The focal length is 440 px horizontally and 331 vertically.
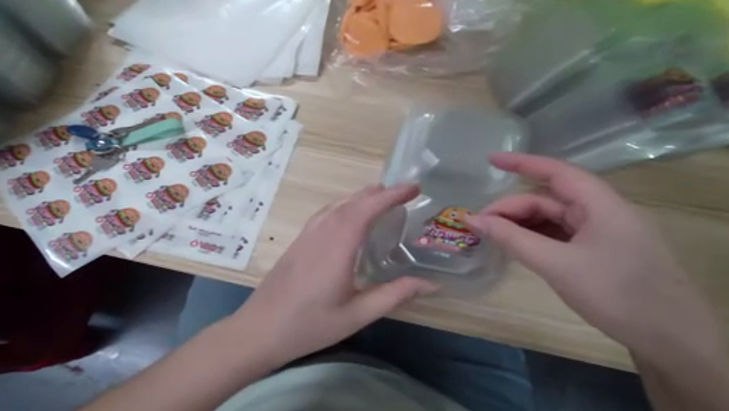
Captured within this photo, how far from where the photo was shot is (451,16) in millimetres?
389

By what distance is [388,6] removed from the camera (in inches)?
15.79

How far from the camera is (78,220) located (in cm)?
37.4

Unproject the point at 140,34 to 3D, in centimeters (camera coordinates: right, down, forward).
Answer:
(-25.4, -25.6, 43.9)

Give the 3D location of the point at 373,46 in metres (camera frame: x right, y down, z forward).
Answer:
(0.009, -0.220, 0.435)

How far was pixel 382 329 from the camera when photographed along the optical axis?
483 millimetres

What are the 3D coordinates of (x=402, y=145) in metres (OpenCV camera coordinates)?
(0.026, -0.059, 0.322)

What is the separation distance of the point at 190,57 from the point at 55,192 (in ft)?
0.76

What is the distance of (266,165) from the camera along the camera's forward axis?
41.3 centimetres

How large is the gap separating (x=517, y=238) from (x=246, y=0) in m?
0.44

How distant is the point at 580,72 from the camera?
0.37 m

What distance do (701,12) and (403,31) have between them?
0.25 m

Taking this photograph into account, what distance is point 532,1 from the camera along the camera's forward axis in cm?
43.1

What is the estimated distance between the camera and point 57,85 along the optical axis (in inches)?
16.26

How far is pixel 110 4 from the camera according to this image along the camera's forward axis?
1.499 ft
